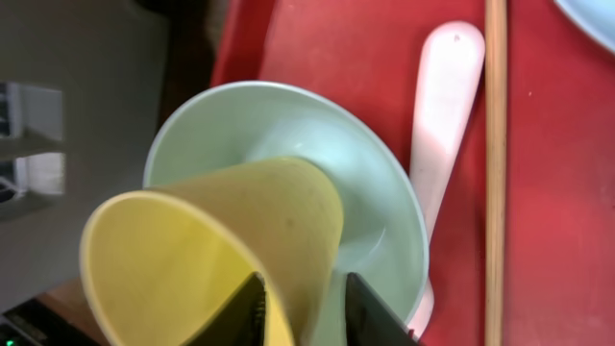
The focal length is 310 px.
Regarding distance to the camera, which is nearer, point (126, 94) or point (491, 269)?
point (491, 269)

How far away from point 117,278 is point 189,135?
56mm

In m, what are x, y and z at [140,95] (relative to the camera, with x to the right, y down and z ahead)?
(-0.087, -0.041, 0.165)

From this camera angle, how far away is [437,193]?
0.426 ft

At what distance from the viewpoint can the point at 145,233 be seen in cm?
10.5

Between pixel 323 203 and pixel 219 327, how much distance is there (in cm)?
6.9

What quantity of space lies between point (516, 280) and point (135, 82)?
0.667 feet

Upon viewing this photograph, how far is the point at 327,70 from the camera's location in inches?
5.44

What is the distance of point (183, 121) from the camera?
0.115 m

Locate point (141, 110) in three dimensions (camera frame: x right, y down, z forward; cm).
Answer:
(-8.9, -3.4, 17.0)

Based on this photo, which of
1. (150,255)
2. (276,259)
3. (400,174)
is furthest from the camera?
(400,174)

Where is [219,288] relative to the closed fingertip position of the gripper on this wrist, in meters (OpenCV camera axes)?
(-0.035, 0.013, 0.033)

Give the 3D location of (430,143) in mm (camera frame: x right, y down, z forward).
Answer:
(50, -11, 123)

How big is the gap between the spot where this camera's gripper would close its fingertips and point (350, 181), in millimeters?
59

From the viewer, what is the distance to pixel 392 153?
0.137 meters

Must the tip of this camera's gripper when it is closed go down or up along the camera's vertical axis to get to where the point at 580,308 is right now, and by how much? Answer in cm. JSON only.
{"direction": "down", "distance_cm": 2.2}

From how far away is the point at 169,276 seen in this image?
0.116 meters

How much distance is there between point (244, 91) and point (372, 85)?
0.055 m

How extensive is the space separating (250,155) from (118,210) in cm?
6.6

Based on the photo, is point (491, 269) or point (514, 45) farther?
point (491, 269)

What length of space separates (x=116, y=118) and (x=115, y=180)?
38 millimetres

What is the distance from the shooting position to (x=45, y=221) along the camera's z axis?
0.150 meters

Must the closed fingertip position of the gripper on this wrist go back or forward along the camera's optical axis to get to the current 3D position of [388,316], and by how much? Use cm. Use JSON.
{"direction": "back", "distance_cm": 3.0}

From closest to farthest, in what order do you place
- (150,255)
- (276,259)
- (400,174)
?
1. (276,259)
2. (150,255)
3. (400,174)

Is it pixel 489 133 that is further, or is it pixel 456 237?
pixel 456 237

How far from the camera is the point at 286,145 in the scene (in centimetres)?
14.3

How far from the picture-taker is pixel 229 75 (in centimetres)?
14.3
